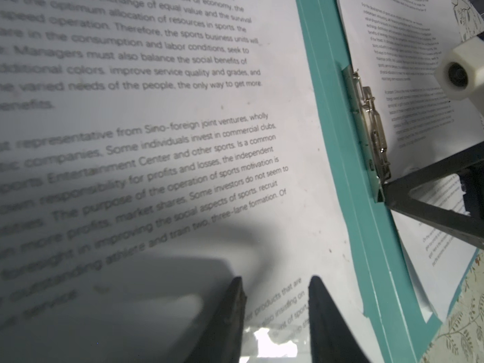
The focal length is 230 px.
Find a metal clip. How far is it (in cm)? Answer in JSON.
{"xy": [360, 93], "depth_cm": 16.6}
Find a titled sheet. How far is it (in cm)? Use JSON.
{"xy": [395, 5], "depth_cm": 23.4}
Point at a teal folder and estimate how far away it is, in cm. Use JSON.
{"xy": [405, 335], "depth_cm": 15.6}
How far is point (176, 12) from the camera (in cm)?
10.1
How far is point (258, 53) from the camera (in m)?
0.123
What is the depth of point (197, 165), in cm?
9.5
